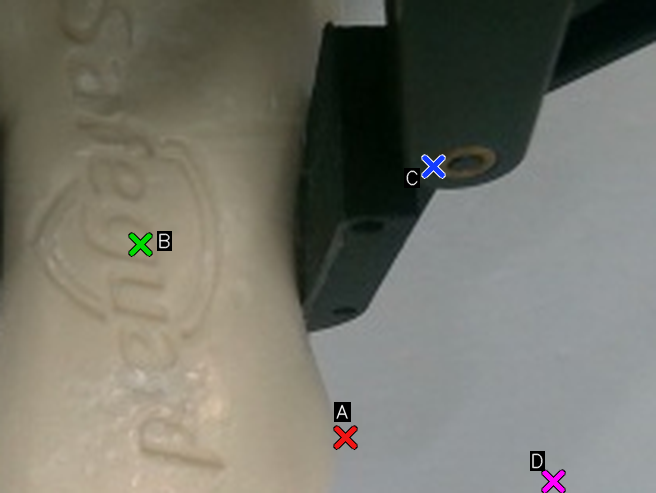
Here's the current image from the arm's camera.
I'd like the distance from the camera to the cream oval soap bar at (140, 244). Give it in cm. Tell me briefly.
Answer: From the lens, the cream oval soap bar at (140, 244) is about 8.8 centimeters away.
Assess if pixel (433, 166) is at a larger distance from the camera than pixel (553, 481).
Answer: No
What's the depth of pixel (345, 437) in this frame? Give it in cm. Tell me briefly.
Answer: In this image, the depth of pixel (345, 437) is roughly 13.9 centimeters.
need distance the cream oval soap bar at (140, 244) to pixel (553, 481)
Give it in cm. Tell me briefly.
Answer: Between the cream oval soap bar at (140, 244) and pixel (553, 481), the distance is 10.2 centimeters.
